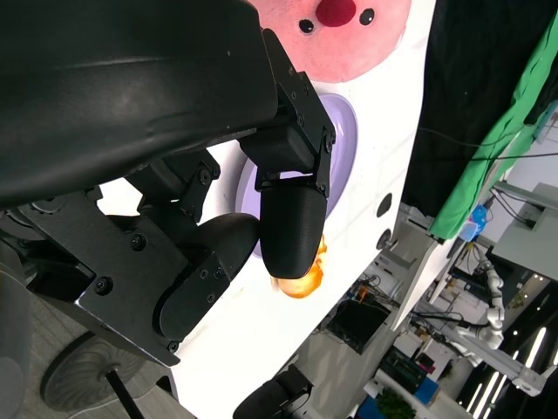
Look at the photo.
What distance is the point at 426,321 from the camera at?
=> About 251.4 cm.
Please estimate how far the point at 426,321 lies from the point at 534,28.
=> I get 225.1 cm.
Of the green cloth located at 497,140 and the point at 70,299, which one is farther from the camera?
=> The more distant is the green cloth located at 497,140.
From this vantage point, how far off is the point at 542,294?
=> About 513.0 cm.
What's the distance from my viewpoint to the point at 534,28?
=> It's roughly 67.5 cm from the lens.
